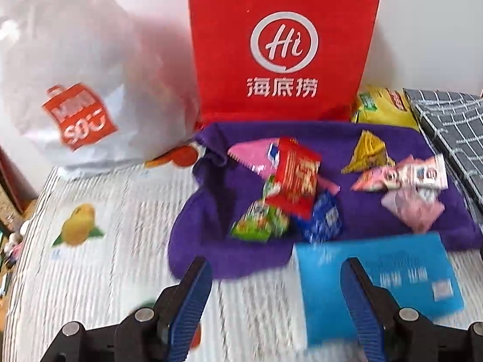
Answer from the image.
**Question:** Facing the camera, which way do I nudge the red packet located at x=293, y=192 so it gets nearer the yellow packet located at x=378, y=106, my left or right?
**Answer:** left

**Question:** As a diptych made by cutting this image in two, which panel shows the part of the white plastic bag located at x=96, y=100, left or right?
**Answer:** left

**Question:** Pushing the white plastic bag located at x=96, y=100 from its left side in the image, would it travel toward the middle or the edge of the photo?
**Answer:** the middle

**Question:** As the camera sees it, on which side, left or right, is the red packet located at x=293, y=192 free to be touched without a sideways swipe also catching the yellow packet located at x=378, y=106?
**Answer:** left

